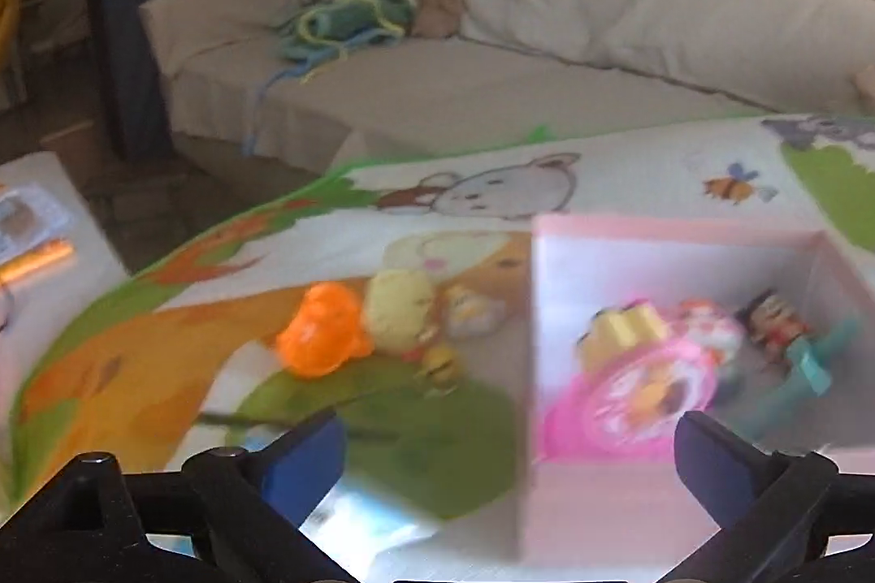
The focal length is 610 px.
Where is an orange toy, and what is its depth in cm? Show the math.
Pixel: (327, 334)
Endpoints: (276, 350), (362, 310)
Span in the image = √((362 − 276)² + (350 − 310)²) = 95 px
Physical span ≈ 5.5 cm
Depth = focal length × physical span ÷ span in the image = 610 × 5.5 ÷ 95 = 35.3 cm
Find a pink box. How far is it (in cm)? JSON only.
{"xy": [597, 507], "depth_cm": 21.0}
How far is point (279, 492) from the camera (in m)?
0.099
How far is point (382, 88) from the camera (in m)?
1.167
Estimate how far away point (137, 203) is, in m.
1.303
